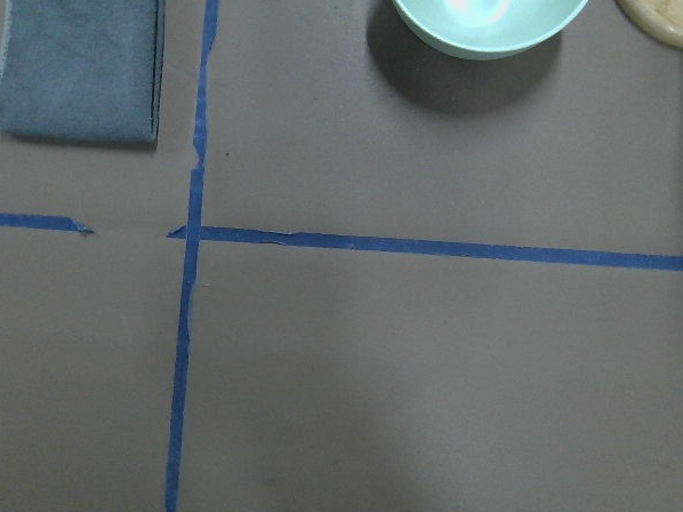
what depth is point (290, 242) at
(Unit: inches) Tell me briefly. From the lens, point (290, 242) is about 14.7 inches away.
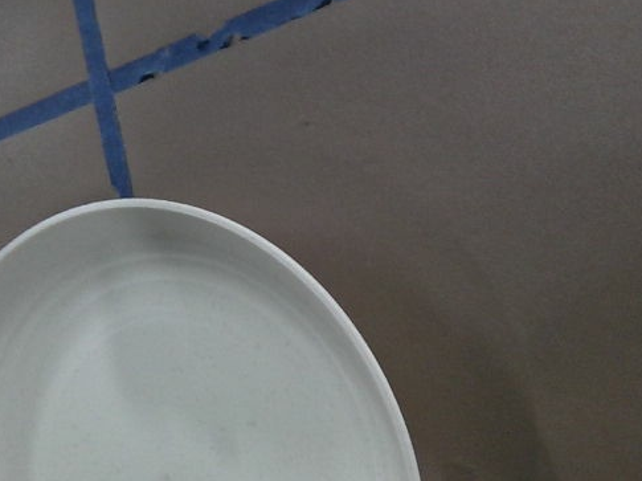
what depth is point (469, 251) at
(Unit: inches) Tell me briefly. From the lens, point (469, 251) is about 7.7 inches away.
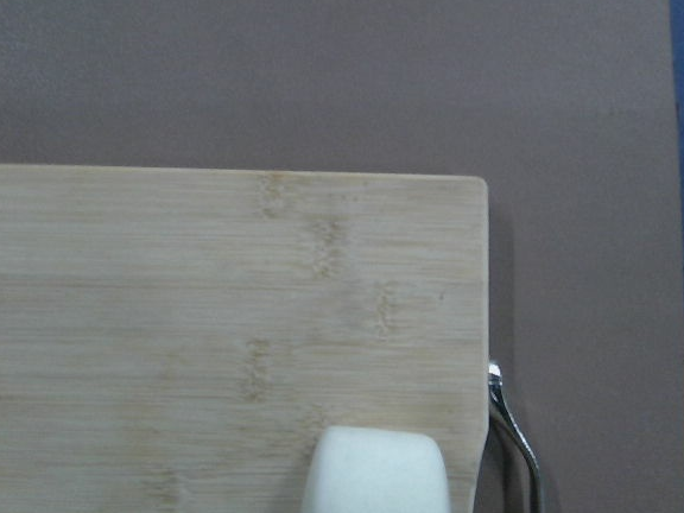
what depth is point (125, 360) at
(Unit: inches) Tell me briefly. From the lens, point (125, 360) is about 6.7 inches away.
